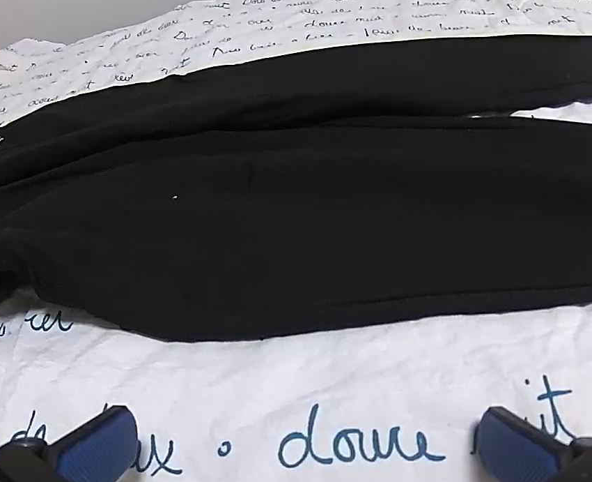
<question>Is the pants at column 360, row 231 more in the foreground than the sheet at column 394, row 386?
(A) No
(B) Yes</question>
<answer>(A)</answer>
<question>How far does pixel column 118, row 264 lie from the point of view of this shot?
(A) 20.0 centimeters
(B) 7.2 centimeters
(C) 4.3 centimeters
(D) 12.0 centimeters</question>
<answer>(A)</answer>
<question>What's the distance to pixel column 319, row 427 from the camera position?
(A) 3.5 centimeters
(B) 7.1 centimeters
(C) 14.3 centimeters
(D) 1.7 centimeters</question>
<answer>(C)</answer>
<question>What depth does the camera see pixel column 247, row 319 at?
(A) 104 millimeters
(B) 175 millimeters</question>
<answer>(B)</answer>
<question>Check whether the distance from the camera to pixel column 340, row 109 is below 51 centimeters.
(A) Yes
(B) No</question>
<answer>(A)</answer>
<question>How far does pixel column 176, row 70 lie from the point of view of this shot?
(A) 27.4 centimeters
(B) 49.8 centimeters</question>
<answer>(B)</answer>
